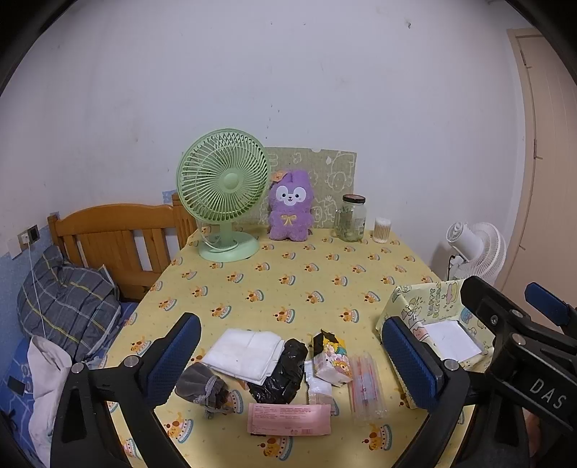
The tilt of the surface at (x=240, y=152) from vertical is 4 deg.
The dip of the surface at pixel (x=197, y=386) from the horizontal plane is 12 deg.
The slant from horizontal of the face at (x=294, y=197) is 53 deg.
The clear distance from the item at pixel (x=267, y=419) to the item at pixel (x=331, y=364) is 4 cm.
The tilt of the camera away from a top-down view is 68 deg.
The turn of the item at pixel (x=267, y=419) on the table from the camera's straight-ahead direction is 90 deg.
